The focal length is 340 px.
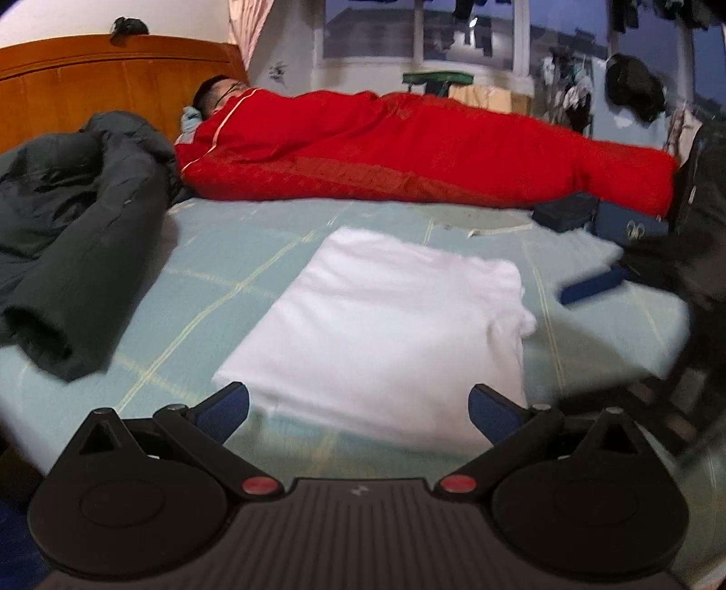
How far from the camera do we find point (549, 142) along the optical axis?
0.677m

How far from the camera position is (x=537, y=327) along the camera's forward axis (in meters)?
0.294

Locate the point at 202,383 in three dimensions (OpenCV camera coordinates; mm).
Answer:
(-109, 53, 213)

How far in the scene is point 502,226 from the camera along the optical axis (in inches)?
21.95

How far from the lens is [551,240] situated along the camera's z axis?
517 millimetres

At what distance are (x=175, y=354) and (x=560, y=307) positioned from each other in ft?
1.239

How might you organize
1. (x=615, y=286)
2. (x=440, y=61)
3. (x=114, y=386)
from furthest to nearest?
1. (x=440, y=61)
2. (x=114, y=386)
3. (x=615, y=286)

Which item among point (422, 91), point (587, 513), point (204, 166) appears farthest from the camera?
point (422, 91)

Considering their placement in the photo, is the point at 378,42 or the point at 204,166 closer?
the point at 204,166

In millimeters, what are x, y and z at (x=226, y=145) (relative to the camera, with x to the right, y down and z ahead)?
(-296, -357, 649)

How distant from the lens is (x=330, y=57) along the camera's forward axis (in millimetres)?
2090

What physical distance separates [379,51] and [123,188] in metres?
2.490

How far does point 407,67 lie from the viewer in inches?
78.69

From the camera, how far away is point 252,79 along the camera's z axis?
149.5 cm

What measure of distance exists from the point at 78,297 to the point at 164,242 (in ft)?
0.929

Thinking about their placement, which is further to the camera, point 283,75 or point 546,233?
point 283,75

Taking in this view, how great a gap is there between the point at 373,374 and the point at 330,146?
1.978 ft

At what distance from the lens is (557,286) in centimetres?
37.1

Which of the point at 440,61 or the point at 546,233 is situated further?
the point at 440,61

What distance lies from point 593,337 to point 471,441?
21.6cm

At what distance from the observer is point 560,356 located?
10.18 inches

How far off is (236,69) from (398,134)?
3.416 ft

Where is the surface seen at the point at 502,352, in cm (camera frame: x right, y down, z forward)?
(9.8, 3.1, 21.8)
